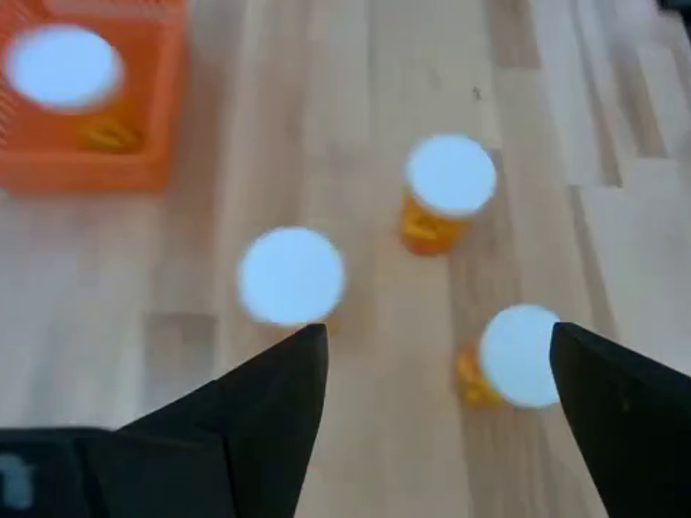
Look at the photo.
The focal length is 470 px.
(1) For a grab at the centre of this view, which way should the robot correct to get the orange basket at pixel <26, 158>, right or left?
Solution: left
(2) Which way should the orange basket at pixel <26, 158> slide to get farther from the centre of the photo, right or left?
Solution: left
